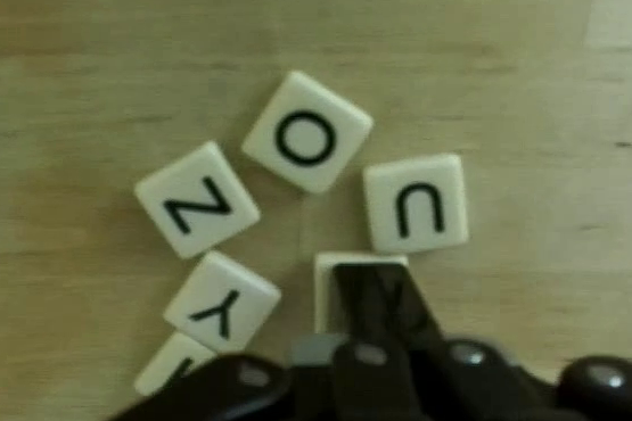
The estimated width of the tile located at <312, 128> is 0.019 meters.
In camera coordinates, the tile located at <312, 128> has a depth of 0.157 meters.
